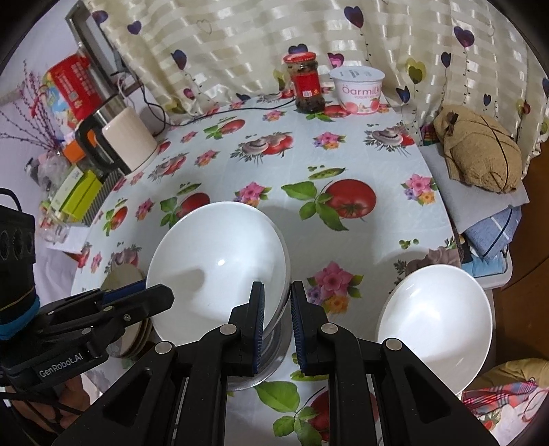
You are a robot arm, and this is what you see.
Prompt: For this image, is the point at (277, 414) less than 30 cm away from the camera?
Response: Yep

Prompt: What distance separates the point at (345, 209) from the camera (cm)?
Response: Estimated at 25.2 cm.

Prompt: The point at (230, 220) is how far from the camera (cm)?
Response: I'd estimate 16.0 cm.

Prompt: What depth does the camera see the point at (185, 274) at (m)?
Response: Around 0.165 m.

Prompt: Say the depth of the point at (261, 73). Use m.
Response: Somewhere near 0.441 m.

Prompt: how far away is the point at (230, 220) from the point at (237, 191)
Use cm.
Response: About 17.4 cm, straight-line.

